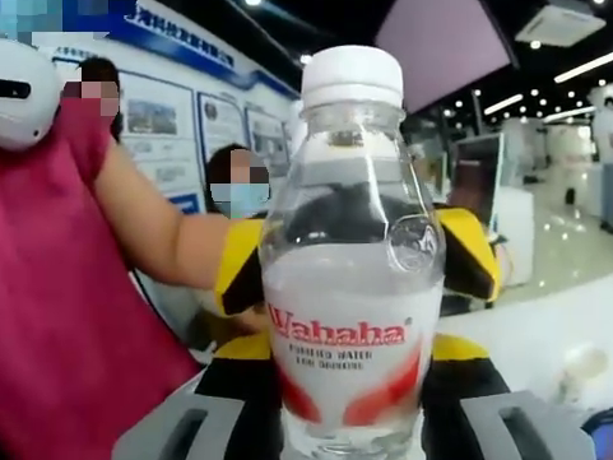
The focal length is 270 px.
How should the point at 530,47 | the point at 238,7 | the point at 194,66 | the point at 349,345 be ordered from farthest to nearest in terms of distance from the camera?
the point at 530,47, the point at 238,7, the point at 194,66, the point at 349,345

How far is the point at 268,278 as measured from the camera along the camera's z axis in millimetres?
69

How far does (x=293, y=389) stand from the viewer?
0.073 metres

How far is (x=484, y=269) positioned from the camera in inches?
2.52

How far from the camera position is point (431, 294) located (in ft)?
0.204

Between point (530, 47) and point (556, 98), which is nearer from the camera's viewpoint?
point (530, 47)

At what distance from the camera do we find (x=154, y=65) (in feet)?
4.274

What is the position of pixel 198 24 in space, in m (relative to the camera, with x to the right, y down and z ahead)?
(-0.999, -1.668, 1.652)

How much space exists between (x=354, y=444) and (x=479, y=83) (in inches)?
25.27

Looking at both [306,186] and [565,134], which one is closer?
[306,186]

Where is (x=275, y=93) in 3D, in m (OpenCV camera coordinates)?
(-0.451, -1.757, 3.200)

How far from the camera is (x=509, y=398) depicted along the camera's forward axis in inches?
1.94

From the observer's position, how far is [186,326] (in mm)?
909

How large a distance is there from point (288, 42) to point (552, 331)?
3575mm

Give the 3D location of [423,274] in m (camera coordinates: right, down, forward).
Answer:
(0.028, 0.011, 0.060)

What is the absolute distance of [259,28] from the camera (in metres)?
2.311

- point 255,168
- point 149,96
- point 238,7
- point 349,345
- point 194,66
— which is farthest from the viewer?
point 238,7

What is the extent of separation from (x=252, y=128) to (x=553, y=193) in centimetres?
492.4

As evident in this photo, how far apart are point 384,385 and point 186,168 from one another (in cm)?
186.5

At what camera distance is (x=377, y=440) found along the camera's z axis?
6.8cm

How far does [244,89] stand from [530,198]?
2.752 meters

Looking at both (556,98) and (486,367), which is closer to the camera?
(486,367)

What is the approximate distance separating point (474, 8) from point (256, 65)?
293.5cm
